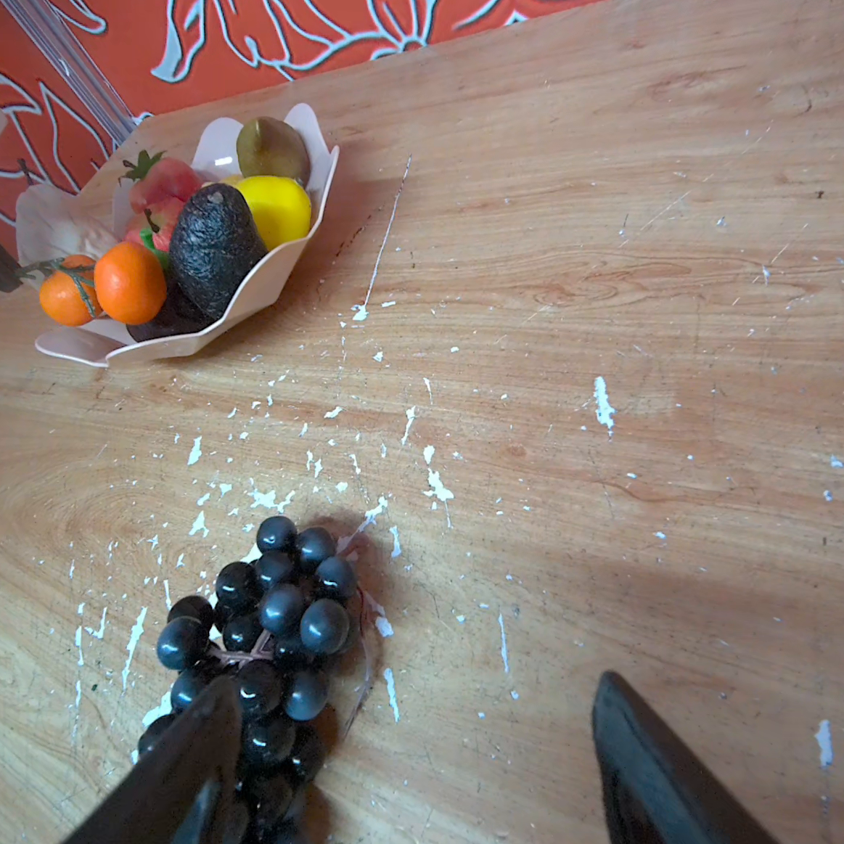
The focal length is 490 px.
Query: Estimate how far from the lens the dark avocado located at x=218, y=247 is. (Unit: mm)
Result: Its depth is about 285 millimetres.
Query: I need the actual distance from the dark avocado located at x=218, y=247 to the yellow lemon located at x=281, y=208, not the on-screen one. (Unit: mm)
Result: I'd say 73 millimetres.
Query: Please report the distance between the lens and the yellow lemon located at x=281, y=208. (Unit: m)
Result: Roughly 0.340 metres.
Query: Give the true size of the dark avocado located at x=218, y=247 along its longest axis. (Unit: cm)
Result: Probably 6.6 centimetres.
